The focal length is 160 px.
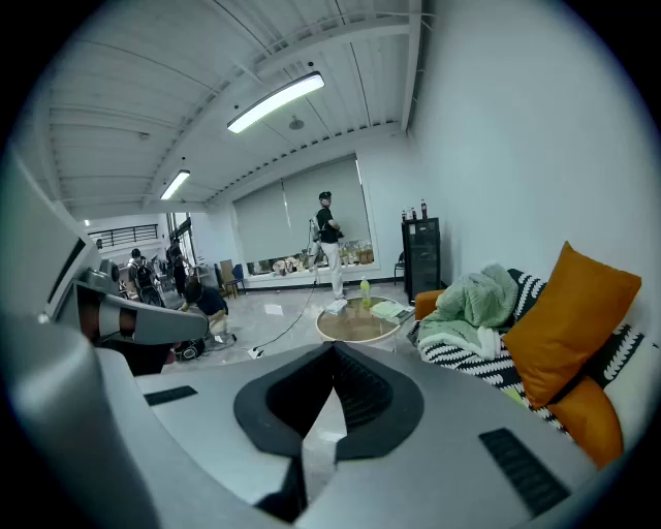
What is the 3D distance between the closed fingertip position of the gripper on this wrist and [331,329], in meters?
0.88

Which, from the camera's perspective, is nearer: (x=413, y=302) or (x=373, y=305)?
(x=373, y=305)

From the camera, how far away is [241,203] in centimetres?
364.2

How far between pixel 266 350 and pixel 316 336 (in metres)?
0.56

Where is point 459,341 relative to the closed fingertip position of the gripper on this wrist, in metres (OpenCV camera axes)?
(0.612, 0.313, 0.479)

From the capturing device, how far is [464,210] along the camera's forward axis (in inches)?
48.16

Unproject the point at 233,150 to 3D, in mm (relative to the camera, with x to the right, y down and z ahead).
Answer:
(-1804, -2092, 2141)

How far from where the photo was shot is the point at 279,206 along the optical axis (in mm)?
3339

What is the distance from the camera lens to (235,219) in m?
3.78

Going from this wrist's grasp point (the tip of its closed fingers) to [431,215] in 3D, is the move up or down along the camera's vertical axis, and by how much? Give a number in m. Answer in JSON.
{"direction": "up", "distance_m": 0.869}

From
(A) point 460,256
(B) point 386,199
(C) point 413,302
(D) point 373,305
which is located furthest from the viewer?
(B) point 386,199

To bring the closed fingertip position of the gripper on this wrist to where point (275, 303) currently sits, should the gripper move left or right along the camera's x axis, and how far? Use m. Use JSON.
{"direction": "left", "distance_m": 1.111}

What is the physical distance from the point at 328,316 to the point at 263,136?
9.738 feet

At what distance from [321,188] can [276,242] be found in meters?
1.63

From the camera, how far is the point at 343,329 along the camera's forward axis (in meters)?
0.89

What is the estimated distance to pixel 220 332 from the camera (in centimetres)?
193.0

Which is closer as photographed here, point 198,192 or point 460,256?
point 460,256

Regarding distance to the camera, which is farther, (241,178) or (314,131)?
(241,178)

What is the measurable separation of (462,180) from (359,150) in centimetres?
205.3

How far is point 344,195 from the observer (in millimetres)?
2872

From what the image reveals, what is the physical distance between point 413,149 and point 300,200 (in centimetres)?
243.6

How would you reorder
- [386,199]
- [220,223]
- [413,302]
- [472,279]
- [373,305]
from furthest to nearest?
[220,223], [386,199], [413,302], [373,305], [472,279]

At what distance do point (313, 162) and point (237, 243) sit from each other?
2808 mm

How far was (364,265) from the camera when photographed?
9.648 ft

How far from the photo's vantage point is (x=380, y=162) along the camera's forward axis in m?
2.43

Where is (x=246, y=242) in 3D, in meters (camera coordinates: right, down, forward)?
(-2.337, -0.630, 3.816)

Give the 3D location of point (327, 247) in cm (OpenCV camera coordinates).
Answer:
(-8.8, -28.3, 238.1)
